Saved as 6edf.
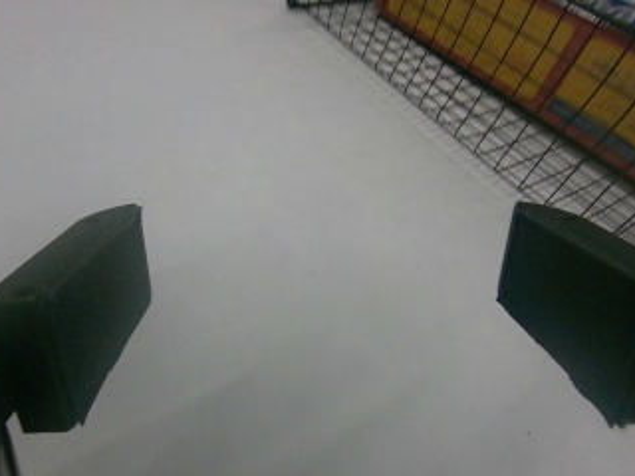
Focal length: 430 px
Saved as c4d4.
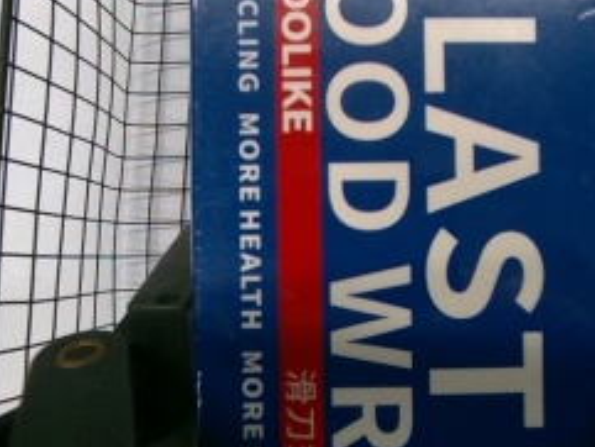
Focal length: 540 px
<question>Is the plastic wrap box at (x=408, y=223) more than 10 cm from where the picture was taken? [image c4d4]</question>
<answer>No.</answer>
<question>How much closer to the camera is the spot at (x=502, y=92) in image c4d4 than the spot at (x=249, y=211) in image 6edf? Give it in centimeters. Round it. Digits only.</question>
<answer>11</answer>
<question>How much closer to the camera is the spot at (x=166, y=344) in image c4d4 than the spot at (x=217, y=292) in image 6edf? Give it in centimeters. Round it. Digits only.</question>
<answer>8</answer>
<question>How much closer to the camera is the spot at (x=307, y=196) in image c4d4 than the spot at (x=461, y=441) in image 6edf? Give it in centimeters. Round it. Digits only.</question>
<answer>6</answer>
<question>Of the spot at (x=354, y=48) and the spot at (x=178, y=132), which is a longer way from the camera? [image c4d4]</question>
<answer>spot at (x=178, y=132)</answer>
